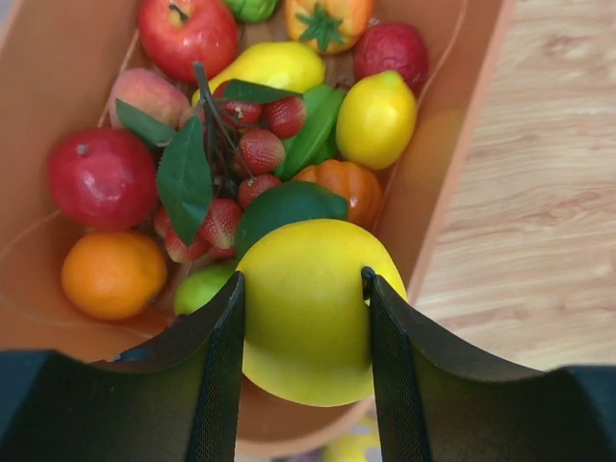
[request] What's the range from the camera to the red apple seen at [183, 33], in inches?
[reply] 11.5
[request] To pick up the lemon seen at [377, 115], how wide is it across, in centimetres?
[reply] 6.1
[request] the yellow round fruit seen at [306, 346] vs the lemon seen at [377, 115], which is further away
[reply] lemon
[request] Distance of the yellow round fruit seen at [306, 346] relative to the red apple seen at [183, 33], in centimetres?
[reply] 27.4
